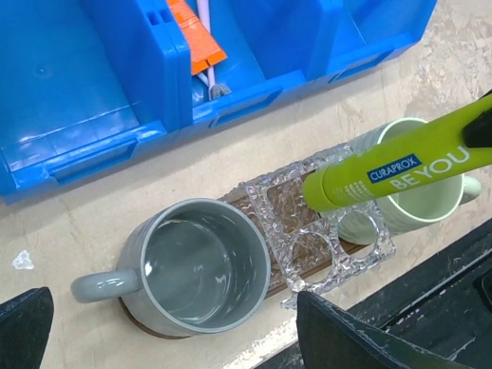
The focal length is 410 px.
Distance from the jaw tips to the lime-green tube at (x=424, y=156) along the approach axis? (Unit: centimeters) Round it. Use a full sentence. The fingertips would draw even with the lime-green tube at (x=424, y=156) after a forward move of 8 cm.
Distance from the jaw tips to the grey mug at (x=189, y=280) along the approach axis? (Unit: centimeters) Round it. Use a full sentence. The fingertips would draw even with the grey mug at (x=189, y=280) after a forward move of 12 cm.
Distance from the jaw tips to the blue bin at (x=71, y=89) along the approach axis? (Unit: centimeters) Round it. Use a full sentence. The fingertips would draw even with the blue bin at (x=71, y=89) after a forward move of 27 cm.
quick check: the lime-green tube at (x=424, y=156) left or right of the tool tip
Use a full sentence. To line up with the lime-green tube at (x=424, y=156), the gripper must shift right.
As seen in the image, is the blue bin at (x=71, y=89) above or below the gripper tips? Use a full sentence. The blue bin at (x=71, y=89) appears above the gripper tips in the image.
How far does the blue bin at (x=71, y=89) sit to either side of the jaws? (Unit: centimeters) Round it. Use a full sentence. To be in line with the blue bin at (x=71, y=89), the fingertips should slide 11 cm left.
